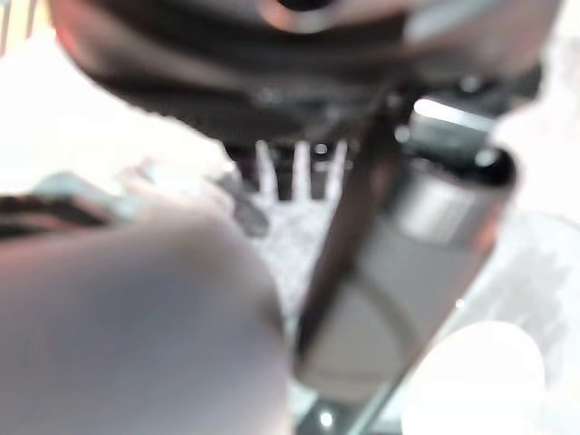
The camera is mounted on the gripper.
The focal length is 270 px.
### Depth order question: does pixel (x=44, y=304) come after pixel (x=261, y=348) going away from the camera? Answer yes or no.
no

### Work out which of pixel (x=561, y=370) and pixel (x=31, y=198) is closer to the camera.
pixel (x=31, y=198)

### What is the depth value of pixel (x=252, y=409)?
7.2cm

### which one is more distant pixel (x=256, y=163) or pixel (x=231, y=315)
pixel (x=256, y=163)

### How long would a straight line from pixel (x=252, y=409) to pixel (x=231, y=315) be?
2.4cm

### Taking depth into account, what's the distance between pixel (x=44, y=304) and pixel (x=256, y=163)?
11.2cm

